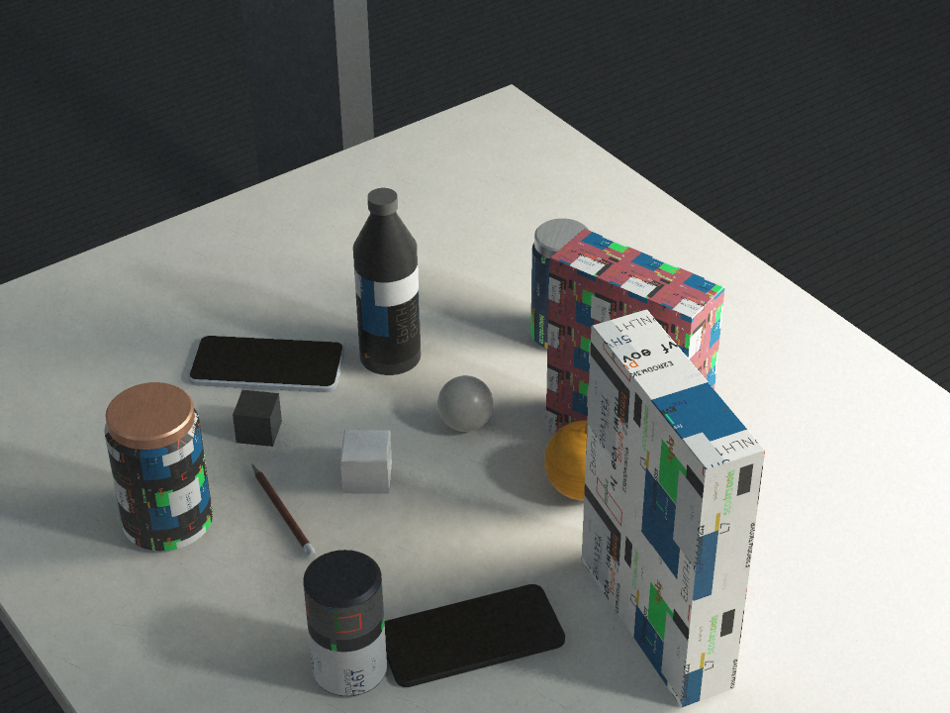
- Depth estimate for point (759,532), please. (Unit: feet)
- About 5.6 feet.
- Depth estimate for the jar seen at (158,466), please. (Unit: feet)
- About 5.3 feet.
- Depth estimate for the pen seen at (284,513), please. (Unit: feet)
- About 5.7 feet.
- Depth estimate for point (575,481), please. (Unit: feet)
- About 5.6 feet.
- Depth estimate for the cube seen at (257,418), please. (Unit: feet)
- About 5.9 feet.
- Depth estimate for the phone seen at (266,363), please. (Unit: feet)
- About 6.2 feet.
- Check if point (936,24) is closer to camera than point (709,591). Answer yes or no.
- No.
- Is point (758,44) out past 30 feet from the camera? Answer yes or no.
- No.
